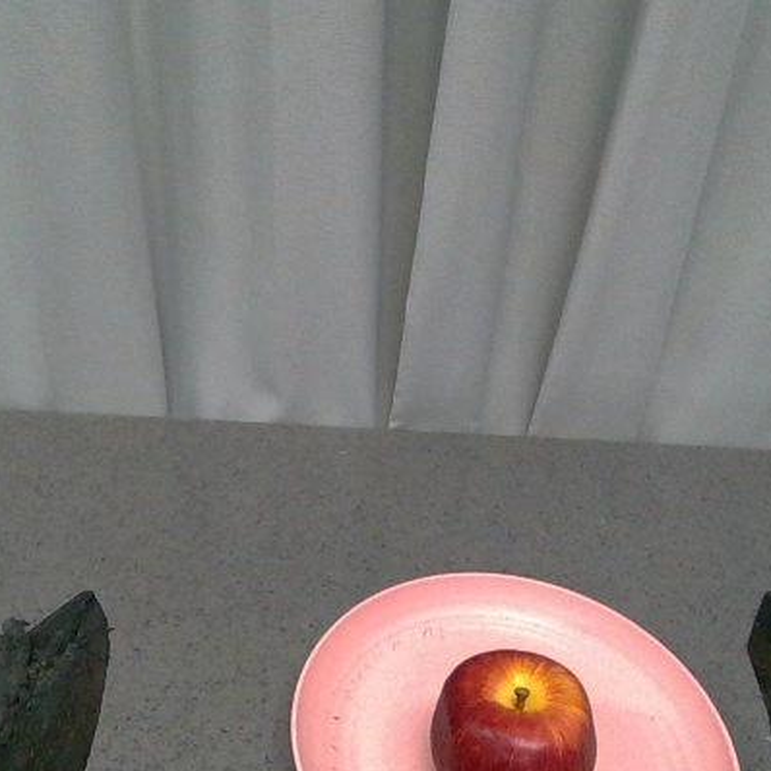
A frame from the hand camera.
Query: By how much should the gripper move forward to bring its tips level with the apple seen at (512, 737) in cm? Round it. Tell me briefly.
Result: The apple seen at (512, 737): 16 centimetres.
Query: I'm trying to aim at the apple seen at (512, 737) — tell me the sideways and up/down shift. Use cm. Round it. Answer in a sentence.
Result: It needs 6 centimetres to the right and 20 centimetres down.
